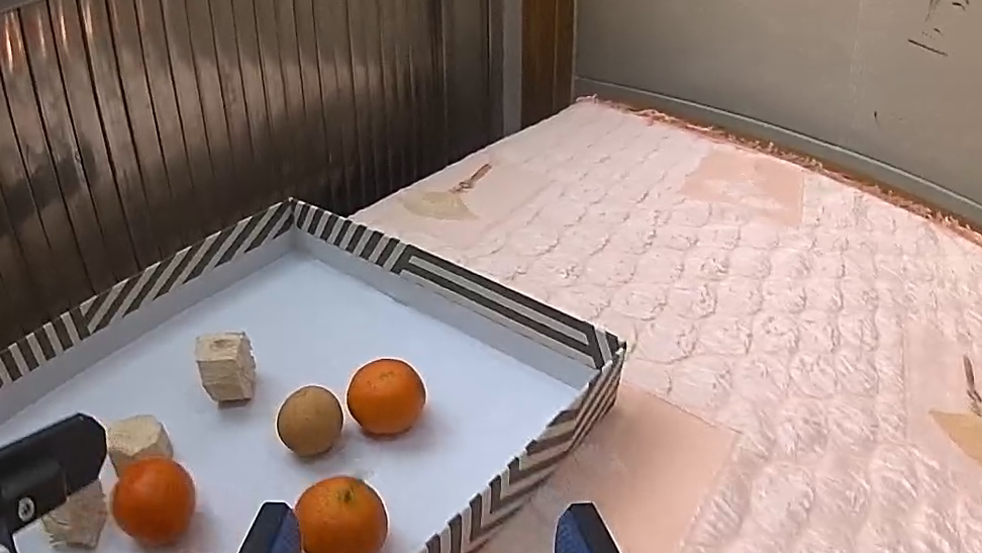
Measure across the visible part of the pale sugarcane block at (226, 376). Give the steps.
True size ≈ 3.1 cm
Opposite edges: (223, 333), (228, 401)
Size in pixels = √((228 − 223)² + (401 − 333)²) = 68 px
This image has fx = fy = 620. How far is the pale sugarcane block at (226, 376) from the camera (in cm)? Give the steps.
Distance = focal length × true size ÷ size in pixels = 620 × 3.1 ÷ 68 = 28.3 cm
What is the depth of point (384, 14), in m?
0.556
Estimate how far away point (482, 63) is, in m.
0.704
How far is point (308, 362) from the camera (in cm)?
30.2
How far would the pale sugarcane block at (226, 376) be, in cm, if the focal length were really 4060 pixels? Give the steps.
Distance = focal length × true size ÷ size in pixels = 4060 × 3.1 ÷ 68 = 185.1 cm
